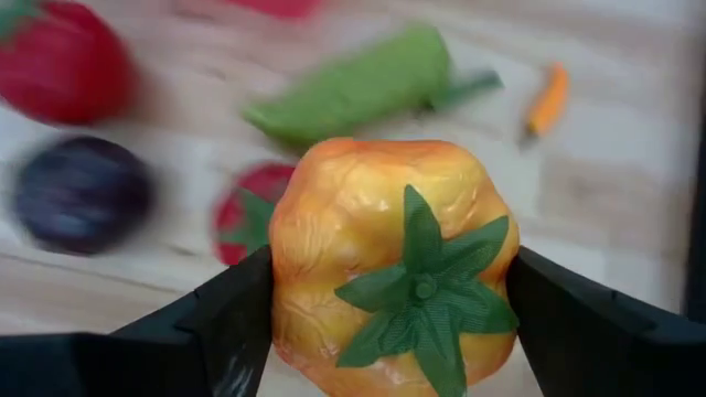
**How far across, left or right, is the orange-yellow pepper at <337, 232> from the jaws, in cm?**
Left by 1.6 cm.

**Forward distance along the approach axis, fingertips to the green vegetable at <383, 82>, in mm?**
116 mm.

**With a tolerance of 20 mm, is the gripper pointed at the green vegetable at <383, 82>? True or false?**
False.

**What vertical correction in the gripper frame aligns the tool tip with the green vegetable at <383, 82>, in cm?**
Up by 4.7 cm.

